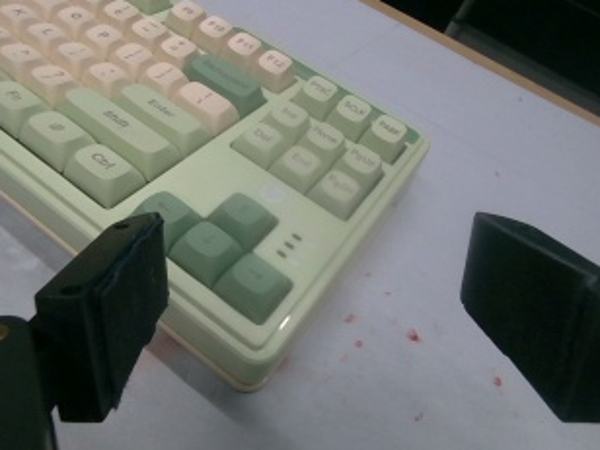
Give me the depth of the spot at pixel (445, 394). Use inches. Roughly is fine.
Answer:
It's 6 in away.
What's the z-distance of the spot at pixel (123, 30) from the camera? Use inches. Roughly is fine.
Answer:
That's 8 in.
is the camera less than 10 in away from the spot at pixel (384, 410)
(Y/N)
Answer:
Y
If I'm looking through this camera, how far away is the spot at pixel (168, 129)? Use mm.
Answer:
It's about 164 mm away.
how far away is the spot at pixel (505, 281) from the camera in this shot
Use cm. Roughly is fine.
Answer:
Looks like 9 cm.
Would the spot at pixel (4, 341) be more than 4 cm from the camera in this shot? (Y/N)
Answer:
Y
